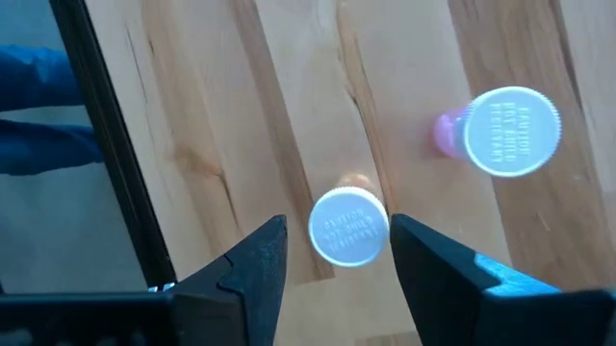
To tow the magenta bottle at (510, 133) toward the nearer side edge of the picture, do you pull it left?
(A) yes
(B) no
B
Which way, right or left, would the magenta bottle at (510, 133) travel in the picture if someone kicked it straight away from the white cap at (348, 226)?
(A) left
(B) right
B
